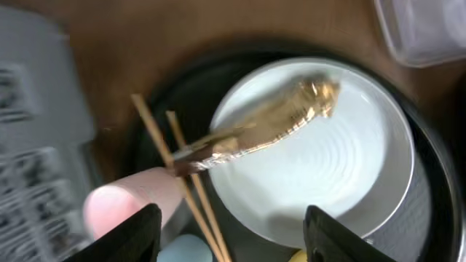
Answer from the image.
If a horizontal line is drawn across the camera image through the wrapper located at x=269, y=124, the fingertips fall below it.
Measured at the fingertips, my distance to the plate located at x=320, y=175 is 18 cm.
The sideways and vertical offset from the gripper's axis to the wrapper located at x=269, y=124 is 4 cm to the right and 2 cm down.
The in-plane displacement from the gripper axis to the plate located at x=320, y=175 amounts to 9 cm to the right and 8 cm down.
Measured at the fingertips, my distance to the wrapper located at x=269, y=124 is 15 cm.
